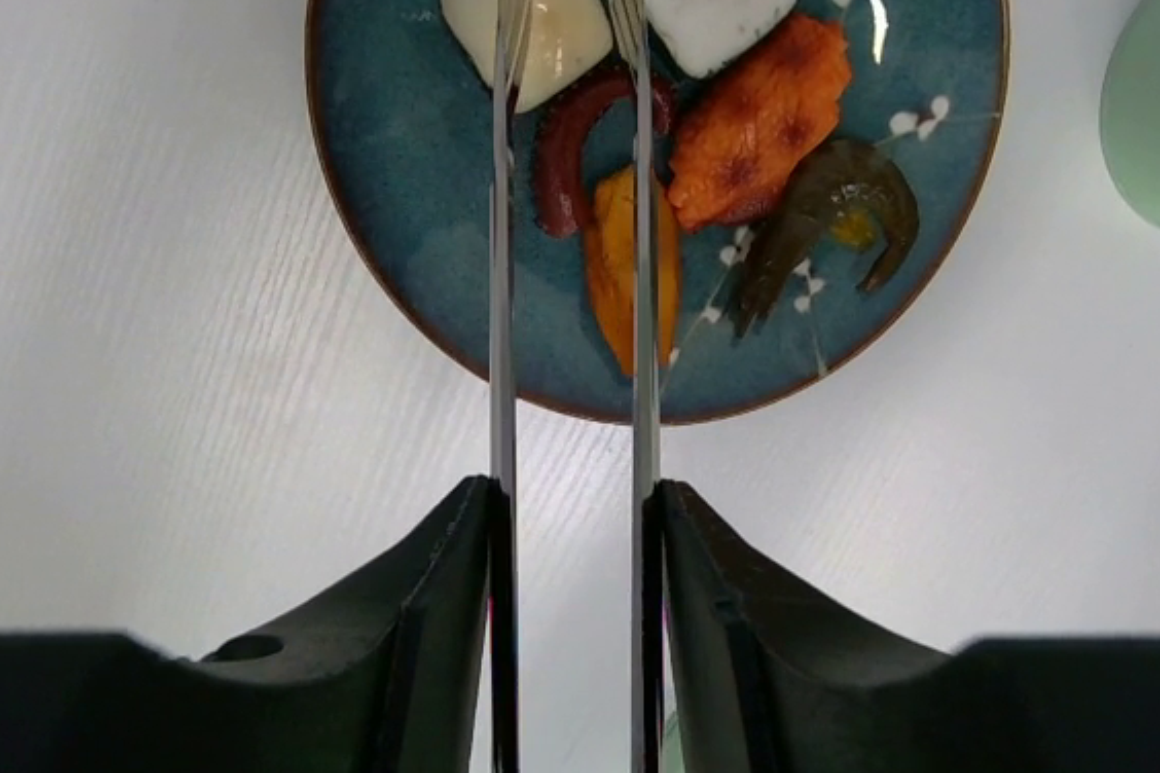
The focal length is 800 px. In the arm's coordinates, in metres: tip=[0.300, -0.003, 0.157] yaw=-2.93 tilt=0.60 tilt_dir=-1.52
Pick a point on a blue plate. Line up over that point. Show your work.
Blue plate: pixel (397, 101)
Where the gripper would land: (545, 356)
Gap right in the image ≈ -0.044 m
Gap up in the image ≈ 0.079 m
Image right, in the arm's axes = (cos(yaw), sin(yaw)) = (cos(-2.93), sin(-2.93)) = (-0.978, -0.210)
Image up, in the arm's axes = (-sin(yaw), cos(yaw)) = (0.210, -0.978)
Move = gap right · image right + gap up · image up = -0.044 · (-0.978, -0.210) + 0.079 · (0.210, -0.978) = (0.060, -0.068) m
Target = tip + move = (0.300, -0.003) + (0.060, -0.068) = (0.360, -0.071) m
Distance to move = √(0.060² + (-0.068)²) = 0.091 m
Lined up to begin with (within 0.02 m)? 0.091 ≥ 0.02, so no
